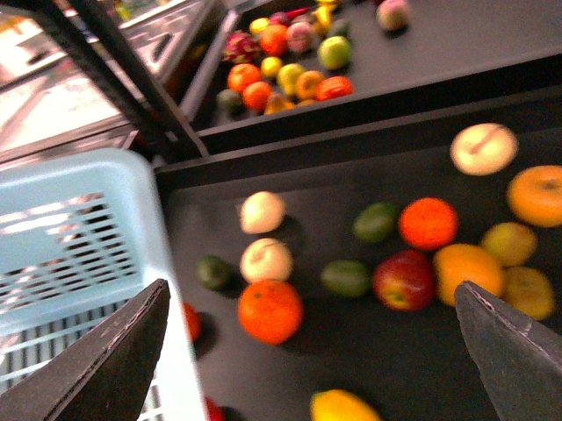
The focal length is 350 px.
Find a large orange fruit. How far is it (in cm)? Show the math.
Pixel: (270, 304)
Edge pixels: (238, 312), (303, 312)
Size in the image = 303 - 238 = 65 px
Actual size ~ 9.7 cm
Depth = focal length * actual size / size in the image = 350 * 9.7 / 65 = 52.2 cm
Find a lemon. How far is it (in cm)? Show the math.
Pixel: (336, 403)
Edge pixels: (311, 405), (368, 405)
Size in the image = 368 - 311 = 57 px
Actual size ~ 7.0 cm
Depth = focal length * actual size / size in the image = 350 * 7.0 / 57 = 43.0 cm
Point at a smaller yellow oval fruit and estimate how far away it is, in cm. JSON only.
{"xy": [529, 293], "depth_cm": 41.9}
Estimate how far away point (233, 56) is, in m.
1.096
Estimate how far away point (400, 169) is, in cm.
64.8
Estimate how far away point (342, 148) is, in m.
0.695
